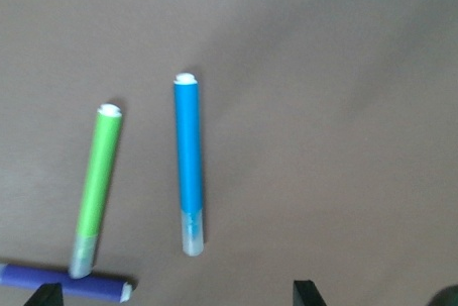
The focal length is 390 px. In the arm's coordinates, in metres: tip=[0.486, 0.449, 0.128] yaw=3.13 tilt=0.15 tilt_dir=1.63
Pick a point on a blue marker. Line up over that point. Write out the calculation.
Blue marker: at (190, 163)
Going straight down, the gripper lands at: (185, 188)
Gap right in the image ≈ 0.004 m
Gap up in the image ≈ 0.018 m
Image right, in the arm's axes = (cos(yaw), sin(yaw)) = (cos(3.13), sin(3.13)) = (-1.000, 0.012)
Image up, in the arm's axes = (-sin(yaw), cos(yaw)) = (-0.012, -1.000)
Move = gap right × image right + gap up × image up = 0.004 × (-1.000, 0.012) + 0.018 × (-0.012, -1.000) = (-0.004, -0.018) m
New position = tip + move = (0.486, 0.449) + (-0.004, -0.018) = (0.482, 0.431) m
Distance to move = √((-0.004)² + (-0.018)²) = 0.018 m
Lined up before moving (within 0.02 m)? 0.018 < 0.02, so yes
